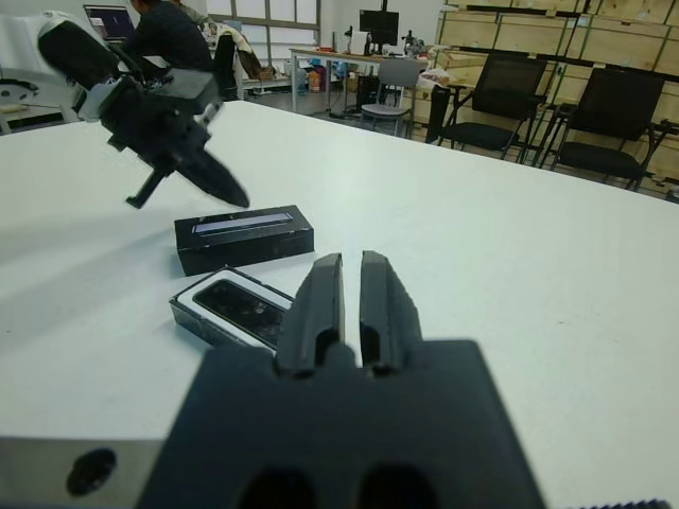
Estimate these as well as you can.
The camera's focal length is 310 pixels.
Input: Taking 0.2 m as the threshold, is the point at (529, 296) beyond it from the camera?
Output: Yes
Input: Taking 1.6 m as the threshold, is the point at (503, 154) beyond it from the camera?
Output: Yes
Input: Taking 8.1 m as the threshold, is the point at (398, 34) beyond it from the camera?
Output: No
Input: Taking 0.085 m as the threshold, is the point at (605, 395) beyond it from the camera?
Output: Yes
Input: Taking 1 m as the threshold, is the point at (515, 83) beyond it from the camera?
Output: Yes
Input: Taking 0.37 m as the threshold, is the point at (634, 334) beyond it from the camera?
Output: No
Input: How much distance separates the camera from the point at (186, 364)?
Output: Roughly 0.193 m from the viewpoint.
